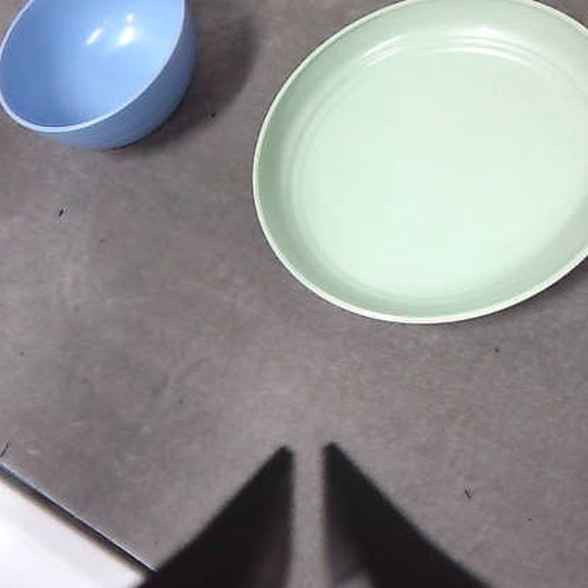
To be level with the blue bowl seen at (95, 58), the gripper must still advance 0.38m.
From the fingertips, the distance to the green plate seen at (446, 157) comes to 0.27m.
Lining my fingers up with the blue bowl takes a sideways move of 0.15m to the left.
